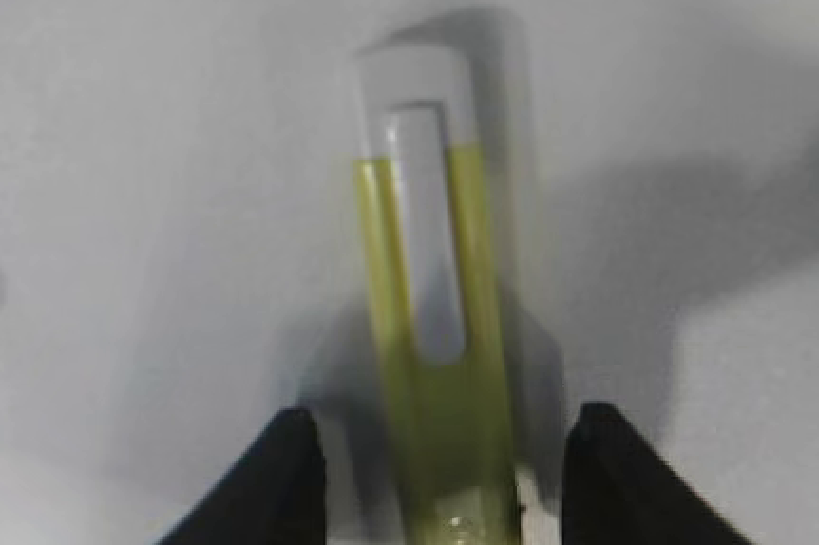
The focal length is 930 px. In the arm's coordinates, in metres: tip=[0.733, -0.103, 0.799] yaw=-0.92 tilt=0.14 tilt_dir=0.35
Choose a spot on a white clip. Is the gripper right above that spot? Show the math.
White clip: at (441, 255)
Spot straight below the gripper: (438, 431)
Gap right in the image ≈ 0.000 m
Gap up in the image ≈ 0.026 m
Image right, in the arm's axes = (cos(yaw), sin(yaw)) = (cos(-0.92), sin(-0.92)) = (0.606, -0.796)
Image up, in the arm's axes = (-sin(yaw), cos(yaw)) = (0.796, 0.606)
Move = gap right · image right + gap up · image up = 0.000 · (0.606, -0.796) + 0.026 · (0.796, 0.606) = (0.021, 0.016) m
New position = tip + move = (0.733, -0.103) + (0.021, 0.016) = (0.754, -0.087) m
Length of the move = √(0.021² + 0.016²) = 0.026 m
Lined up (within 0.02 m)? 0.026 ≥ 0.02, so no
